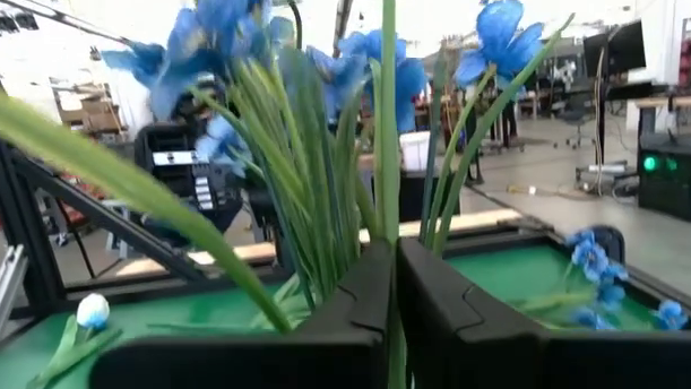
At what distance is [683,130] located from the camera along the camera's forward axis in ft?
9.066

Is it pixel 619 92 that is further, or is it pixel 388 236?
pixel 619 92

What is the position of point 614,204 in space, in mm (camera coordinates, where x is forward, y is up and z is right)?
(2964, -80, 2239)

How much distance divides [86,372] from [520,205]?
11.380 feet

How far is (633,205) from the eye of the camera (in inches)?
113.85

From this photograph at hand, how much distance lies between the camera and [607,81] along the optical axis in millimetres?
3017

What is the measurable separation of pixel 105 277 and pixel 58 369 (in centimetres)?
23.0

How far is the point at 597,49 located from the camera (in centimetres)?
297.3

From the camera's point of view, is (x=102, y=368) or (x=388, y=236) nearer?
(x=102, y=368)

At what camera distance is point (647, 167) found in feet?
9.049

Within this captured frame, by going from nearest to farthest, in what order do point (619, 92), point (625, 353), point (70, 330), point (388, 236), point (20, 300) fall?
point (625, 353) → point (388, 236) → point (70, 330) → point (20, 300) → point (619, 92)

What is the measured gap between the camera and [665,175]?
2611 millimetres

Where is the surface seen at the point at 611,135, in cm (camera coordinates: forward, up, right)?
(385.1, 64.0, 286.8)

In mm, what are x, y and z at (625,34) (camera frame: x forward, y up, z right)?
(2812, 1259, 2209)

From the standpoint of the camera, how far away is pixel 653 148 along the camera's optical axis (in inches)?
105.69

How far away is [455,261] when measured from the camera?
1.670ft

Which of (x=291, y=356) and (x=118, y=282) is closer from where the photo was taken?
(x=291, y=356)

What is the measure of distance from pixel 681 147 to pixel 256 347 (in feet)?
11.349

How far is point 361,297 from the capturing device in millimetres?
68

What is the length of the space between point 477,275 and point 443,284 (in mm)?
422

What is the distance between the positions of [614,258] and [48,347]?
0.703 metres

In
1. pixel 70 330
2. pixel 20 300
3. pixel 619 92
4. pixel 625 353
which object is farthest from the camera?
pixel 619 92

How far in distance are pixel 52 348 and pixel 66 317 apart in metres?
0.081
